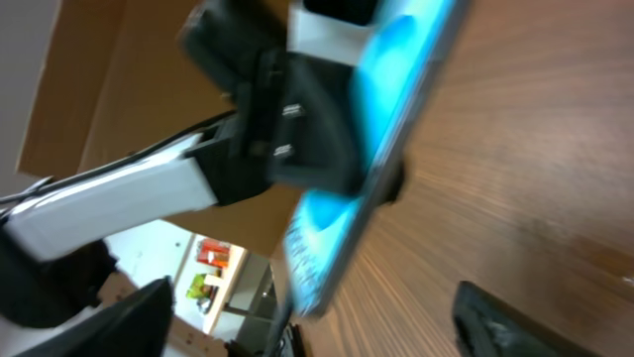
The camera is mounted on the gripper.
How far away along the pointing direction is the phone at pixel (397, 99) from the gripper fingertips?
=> 32 mm
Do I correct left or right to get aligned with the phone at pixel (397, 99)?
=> Right
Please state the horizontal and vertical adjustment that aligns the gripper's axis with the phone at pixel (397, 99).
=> 27 mm right / 51 mm up
